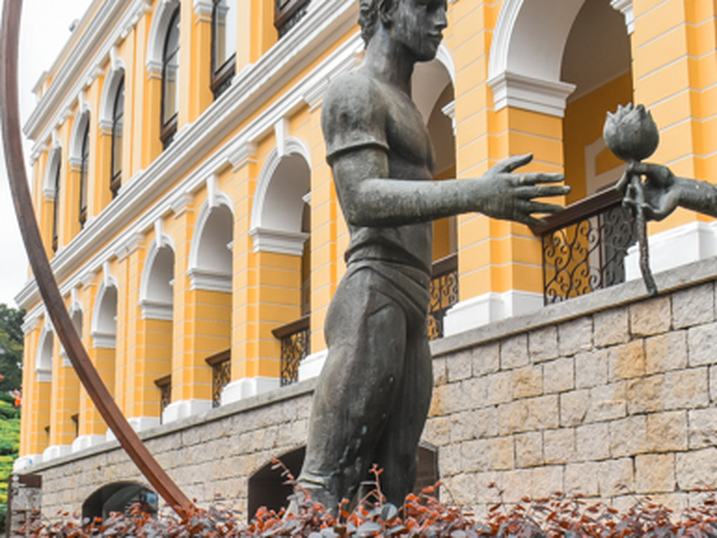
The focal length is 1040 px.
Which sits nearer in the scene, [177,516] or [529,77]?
[177,516]

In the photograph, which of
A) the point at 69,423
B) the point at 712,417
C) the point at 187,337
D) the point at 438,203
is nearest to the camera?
the point at 438,203

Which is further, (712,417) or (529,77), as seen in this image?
(529,77)

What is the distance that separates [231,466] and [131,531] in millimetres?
10707

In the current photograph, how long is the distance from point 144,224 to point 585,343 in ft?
41.2

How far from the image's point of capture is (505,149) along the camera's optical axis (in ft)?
37.0

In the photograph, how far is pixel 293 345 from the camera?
1545 centimetres

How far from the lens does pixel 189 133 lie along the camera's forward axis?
1798 cm

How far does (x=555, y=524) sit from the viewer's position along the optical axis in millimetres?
3497

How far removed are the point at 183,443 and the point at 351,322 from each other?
13158mm

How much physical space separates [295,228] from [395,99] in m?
12.3

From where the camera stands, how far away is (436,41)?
4.24m

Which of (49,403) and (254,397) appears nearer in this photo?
(254,397)

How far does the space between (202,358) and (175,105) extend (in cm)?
547

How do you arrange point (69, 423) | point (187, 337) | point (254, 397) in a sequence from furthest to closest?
1. point (69, 423)
2. point (187, 337)
3. point (254, 397)

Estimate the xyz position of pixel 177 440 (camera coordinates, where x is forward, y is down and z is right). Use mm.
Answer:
(16731, 2814, -2969)

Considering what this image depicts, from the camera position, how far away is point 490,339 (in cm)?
1033

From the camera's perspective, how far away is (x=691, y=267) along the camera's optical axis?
8.33m

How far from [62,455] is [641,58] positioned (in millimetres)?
16627

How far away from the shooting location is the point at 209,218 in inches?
705

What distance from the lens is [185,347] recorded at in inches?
700

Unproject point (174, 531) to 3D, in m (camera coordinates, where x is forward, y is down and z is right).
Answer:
(3.86, 1.00, -0.70)

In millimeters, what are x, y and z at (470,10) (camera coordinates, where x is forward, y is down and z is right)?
(11848, -2849, 1208)
